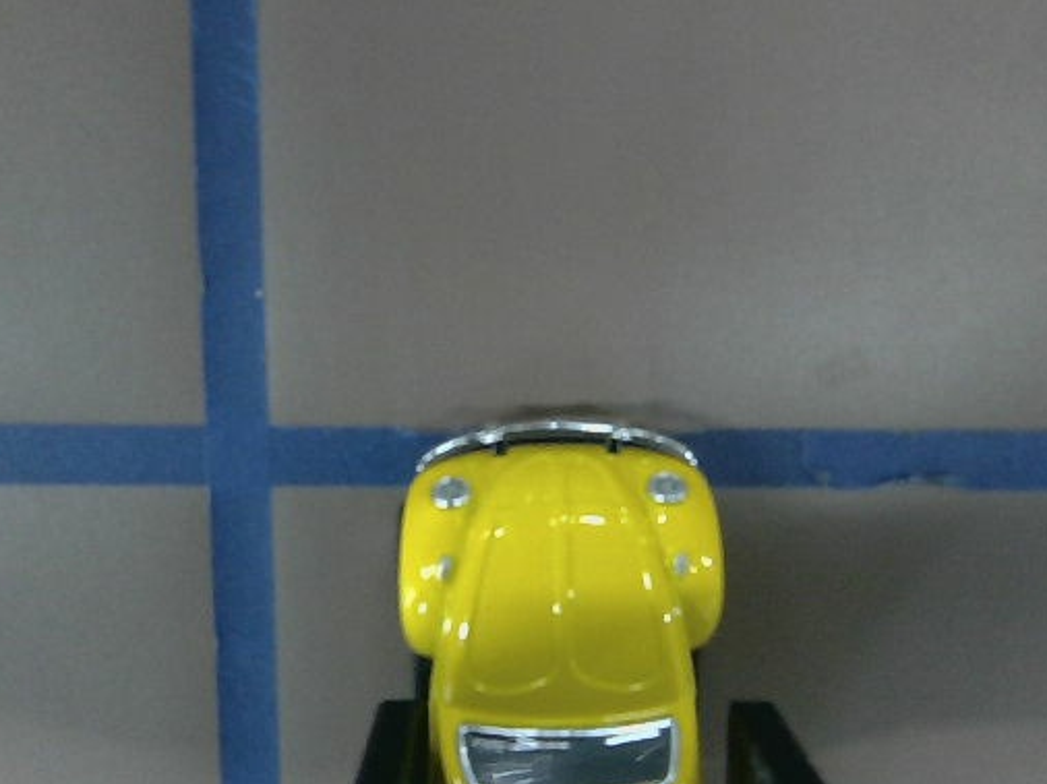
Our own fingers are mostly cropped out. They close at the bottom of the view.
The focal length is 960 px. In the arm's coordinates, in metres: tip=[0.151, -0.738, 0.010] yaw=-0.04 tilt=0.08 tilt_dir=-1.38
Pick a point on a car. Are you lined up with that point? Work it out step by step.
Car: at (563, 536)
Going straight down, the gripper lands at: (576, 754)
Error right in the image ≈ -0.003 m
Error up in the image ≈ 0.041 m
Image right, in the arm's axes = (cos(yaw), sin(yaw)) = (cos(-0.04), sin(-0.04)) = (0.999, -0.040)
Image up, in the arm's axes = (-sin(yaw), cos(yaw)) = (0.040, 0.999)
Move = error right × image right + error up × image up = -0.003 × (0.999, -0.040) + 0.041 × (0.040, 0.999) = (-0.001, 0.041) m
New position = tip + move = (0.151, -0.738) + (-0.001, 0.041) = (0.150, -0.697) m
Distance to move = √((-0.001)² + 0.041²) = 0.041 m
Lined up (within 0.02 m)? 0.041 ≥ 0.02, so no
